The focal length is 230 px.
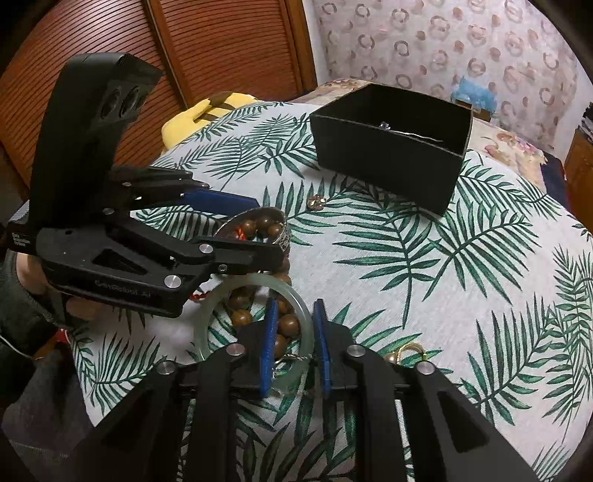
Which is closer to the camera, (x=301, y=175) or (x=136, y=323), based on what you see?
(x=136, y=323)

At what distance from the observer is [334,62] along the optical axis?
1614mm

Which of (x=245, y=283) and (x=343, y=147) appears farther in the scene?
(x=343, y=147)

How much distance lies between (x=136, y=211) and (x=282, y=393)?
27.9 centimetres

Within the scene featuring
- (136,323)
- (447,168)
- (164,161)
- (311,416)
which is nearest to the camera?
(311,416)

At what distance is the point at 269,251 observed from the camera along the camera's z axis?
0.13 m

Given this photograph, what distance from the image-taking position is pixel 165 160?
321 millimetres

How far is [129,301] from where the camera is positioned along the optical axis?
0.252ft

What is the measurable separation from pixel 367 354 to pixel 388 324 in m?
0.05

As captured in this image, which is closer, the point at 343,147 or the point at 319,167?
the point at 343,147

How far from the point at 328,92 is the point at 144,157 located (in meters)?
0.97

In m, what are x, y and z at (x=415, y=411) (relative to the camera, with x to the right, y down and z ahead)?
(0.038, 0.051, 0.052)

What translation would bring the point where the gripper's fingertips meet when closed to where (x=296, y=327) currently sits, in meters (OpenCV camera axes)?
(0.000, 0.005, -0.011)

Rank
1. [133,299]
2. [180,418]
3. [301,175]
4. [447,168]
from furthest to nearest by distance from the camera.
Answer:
[301,175] → [447,168] → [133,299] → [180,418]

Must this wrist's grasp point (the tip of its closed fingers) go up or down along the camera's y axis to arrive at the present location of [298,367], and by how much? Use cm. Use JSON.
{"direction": "down", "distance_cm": 2.7}

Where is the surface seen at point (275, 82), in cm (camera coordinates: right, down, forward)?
(-10.7, -89.9, 97.7)

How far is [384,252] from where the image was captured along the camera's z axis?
0.483ft

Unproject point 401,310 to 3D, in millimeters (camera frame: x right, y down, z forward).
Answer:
(63, 35, 122)

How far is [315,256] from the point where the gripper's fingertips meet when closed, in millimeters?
44

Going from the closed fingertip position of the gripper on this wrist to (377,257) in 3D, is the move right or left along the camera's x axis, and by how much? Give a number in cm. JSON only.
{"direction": "right", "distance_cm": 5.3}

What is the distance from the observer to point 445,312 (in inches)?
4.50

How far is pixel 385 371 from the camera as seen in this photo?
66 millimetres

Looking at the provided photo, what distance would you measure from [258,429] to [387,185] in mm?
197

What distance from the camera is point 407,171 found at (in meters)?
0.15

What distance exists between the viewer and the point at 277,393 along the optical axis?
4.28 inches

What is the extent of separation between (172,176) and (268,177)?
0.315 ft

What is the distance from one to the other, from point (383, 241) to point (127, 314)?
22.0 centimetres
